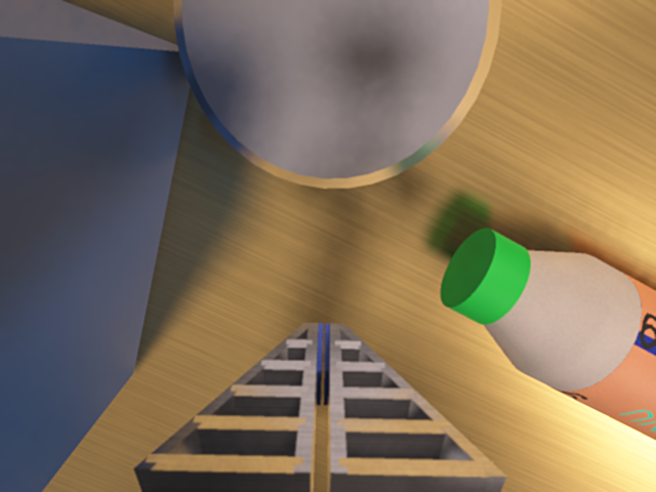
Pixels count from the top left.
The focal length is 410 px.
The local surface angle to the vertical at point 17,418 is 0 degrees.
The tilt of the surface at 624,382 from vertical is 86 degrees.
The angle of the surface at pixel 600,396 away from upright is 63 degrees.
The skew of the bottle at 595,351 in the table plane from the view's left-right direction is 27 degrees.
